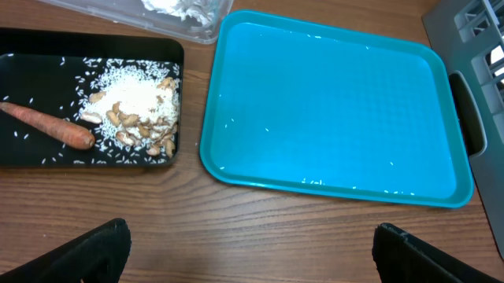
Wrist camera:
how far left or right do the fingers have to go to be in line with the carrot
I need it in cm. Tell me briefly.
Around 22.1 cm to the left.

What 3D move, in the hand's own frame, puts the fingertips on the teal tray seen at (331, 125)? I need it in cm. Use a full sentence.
Move the gripper 12.3 cm to the right, 7.8 cm down and 29.7 cm forward.

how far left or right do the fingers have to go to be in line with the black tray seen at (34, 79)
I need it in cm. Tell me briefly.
Around 30.1 cm to the left.

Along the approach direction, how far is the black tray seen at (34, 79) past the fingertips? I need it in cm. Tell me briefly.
Something like 28.0 cm.

